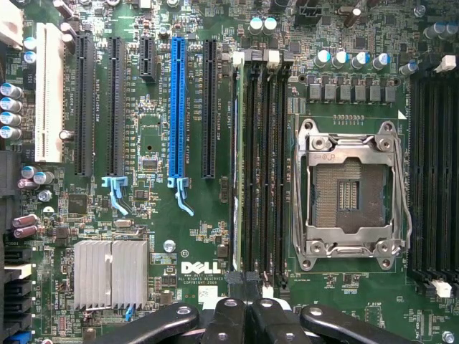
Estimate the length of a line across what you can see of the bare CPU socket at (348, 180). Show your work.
Actual size ≈ 8.5 cm
Edge pixels: (348, 134), (348, 257)
Size in pixels = 257 - 134 = 123 px
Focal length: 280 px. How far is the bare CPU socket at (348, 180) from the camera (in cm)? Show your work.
Depth = focal length × actual size / size in pixels = 280 × 8.5 / 123 = 19.3 cm
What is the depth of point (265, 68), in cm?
18.5
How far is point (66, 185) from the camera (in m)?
0.190
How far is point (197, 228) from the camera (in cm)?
19.3
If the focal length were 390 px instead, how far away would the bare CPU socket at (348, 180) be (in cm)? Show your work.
Depth = focal length × actual size / size in pixels = 390 × 8.5 / 123 = 27.0 cm
